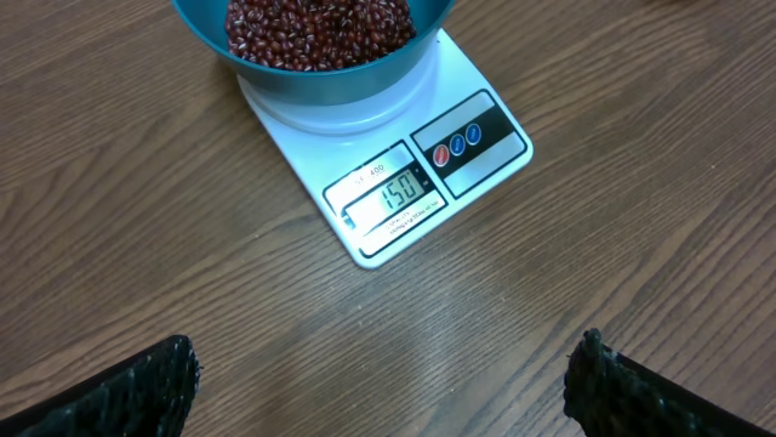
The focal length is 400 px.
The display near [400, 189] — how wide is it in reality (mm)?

20mm

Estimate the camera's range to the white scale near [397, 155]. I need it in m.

0.271m

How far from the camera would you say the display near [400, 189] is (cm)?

26.8cm

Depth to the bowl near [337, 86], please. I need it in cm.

21.3cm

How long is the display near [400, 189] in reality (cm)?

5.1cm

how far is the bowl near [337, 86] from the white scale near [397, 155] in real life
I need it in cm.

7.2cm

